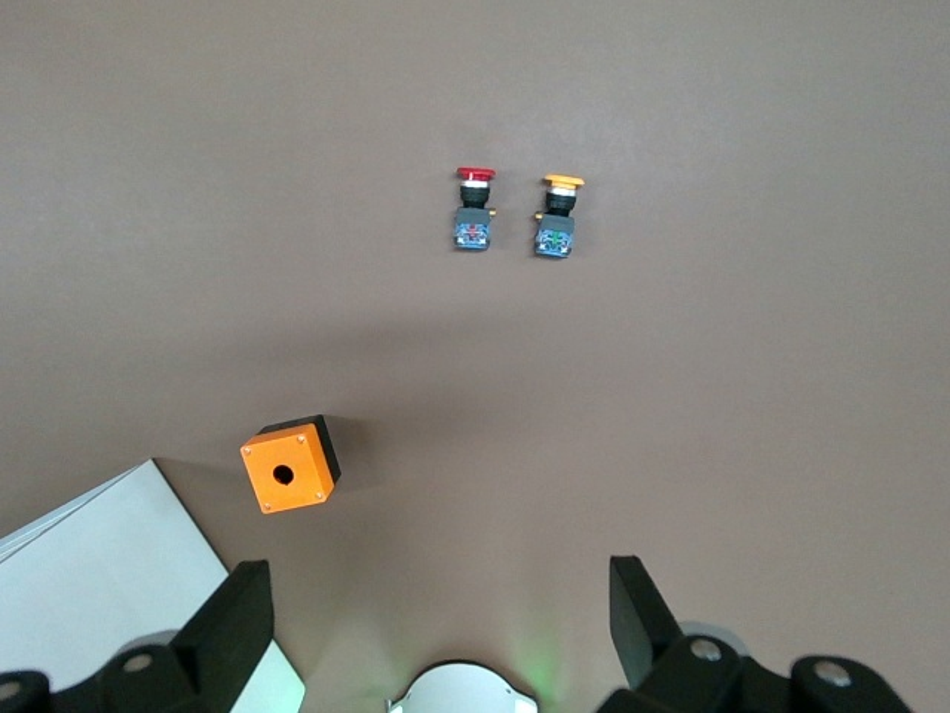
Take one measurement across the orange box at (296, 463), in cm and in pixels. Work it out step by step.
True size ≈ 8.7 cm
Endpoints: (251, 477), (334, 453)
Apparent size = √((334 − 251)² + (477 − 453)²) = 86 px
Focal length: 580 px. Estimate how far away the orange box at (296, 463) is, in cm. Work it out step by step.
Depth = focal length × true size / apparent size = 580 × 8.7 / 86 = 58.7 cm
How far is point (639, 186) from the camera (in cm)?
57.0
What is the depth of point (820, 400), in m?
0.616
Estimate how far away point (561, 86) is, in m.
0.550
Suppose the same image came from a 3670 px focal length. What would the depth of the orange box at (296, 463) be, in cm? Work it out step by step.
Depth = focal length × true size / apparent size = 3670 × 8.7 / 86 = 371.3 cm
